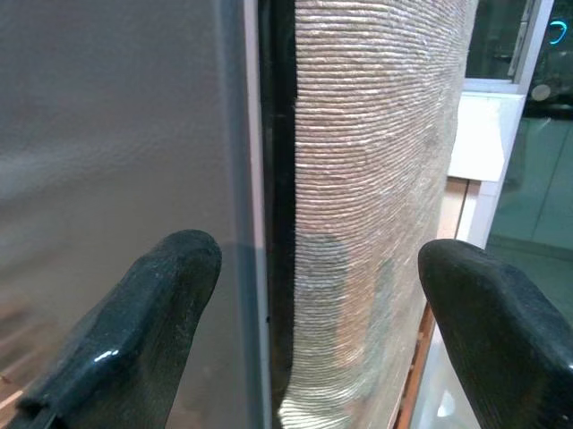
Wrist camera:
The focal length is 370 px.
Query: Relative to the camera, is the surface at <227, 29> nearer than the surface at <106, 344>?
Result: no
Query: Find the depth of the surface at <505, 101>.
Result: about 33.8 inches
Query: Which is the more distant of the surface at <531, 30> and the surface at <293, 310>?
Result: the surface at <531, 30>
